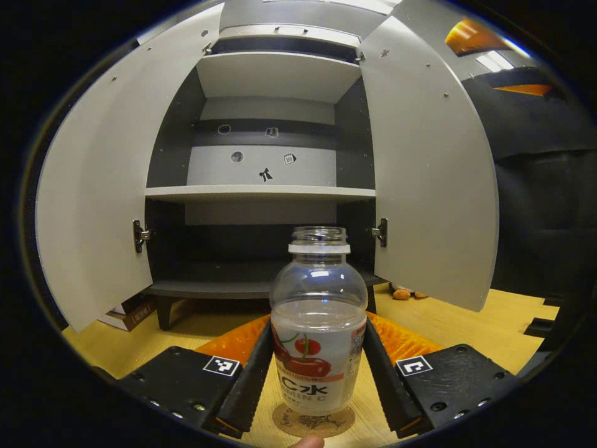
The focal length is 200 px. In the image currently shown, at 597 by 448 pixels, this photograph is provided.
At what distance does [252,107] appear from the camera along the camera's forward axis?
0.57m

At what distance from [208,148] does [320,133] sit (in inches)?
14.89

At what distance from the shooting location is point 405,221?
1.020ft

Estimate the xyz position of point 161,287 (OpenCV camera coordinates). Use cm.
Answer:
(-26.5, 13.2, 29.6)

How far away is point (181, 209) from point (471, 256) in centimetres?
64.6

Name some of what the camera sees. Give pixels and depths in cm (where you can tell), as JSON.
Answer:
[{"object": "wooden table", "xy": [482, 330]}, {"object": "grey cabinet", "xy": [262, 193], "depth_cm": 35.2}, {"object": "cardboard box", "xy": [130, 315]}, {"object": "round cork coaster", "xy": [314, 424]}]

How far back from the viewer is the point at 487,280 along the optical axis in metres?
0.15

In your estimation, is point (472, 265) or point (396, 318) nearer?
point (472, 265)

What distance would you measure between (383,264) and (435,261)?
5.46 inches

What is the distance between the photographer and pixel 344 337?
91 millimetres

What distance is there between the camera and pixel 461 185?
0.630ft

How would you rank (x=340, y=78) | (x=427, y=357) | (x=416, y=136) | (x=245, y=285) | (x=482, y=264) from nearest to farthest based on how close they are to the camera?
(x=427, y=357), (x=482, y=264), (x=416, y=136), (x=245, y=285), (x=340, y=78)

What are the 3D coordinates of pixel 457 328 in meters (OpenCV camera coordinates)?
(0.359, 0.279, 0.293)

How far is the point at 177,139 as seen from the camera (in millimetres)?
400

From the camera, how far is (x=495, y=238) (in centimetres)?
14.4

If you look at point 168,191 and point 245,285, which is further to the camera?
point 245,285

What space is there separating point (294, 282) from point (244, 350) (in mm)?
58

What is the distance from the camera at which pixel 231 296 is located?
1.094ft
